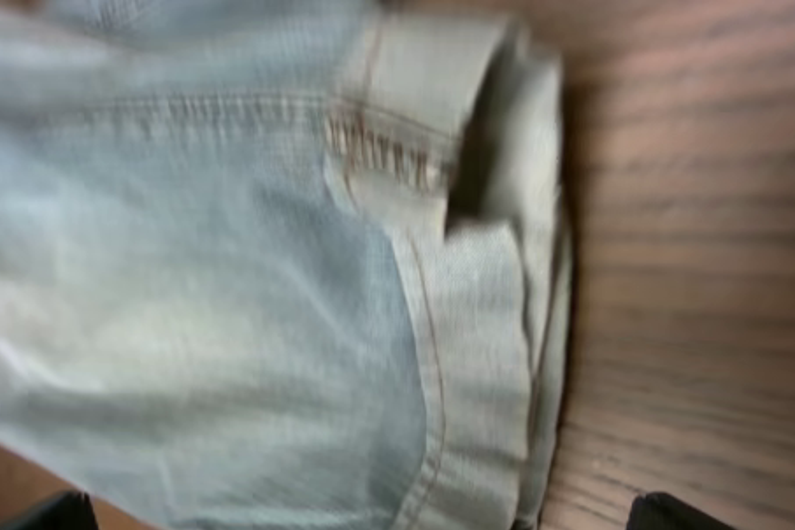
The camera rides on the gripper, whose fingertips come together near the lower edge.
Operator: With 90 millimeters more along my pointing direction, would I still be short of the hems at (478,404)? Answer yes or no.
Robot: no
Operator: Does the hems at (478,404) lie left or right of the jaws? Tell me briefly.
Robot: Looks like right.
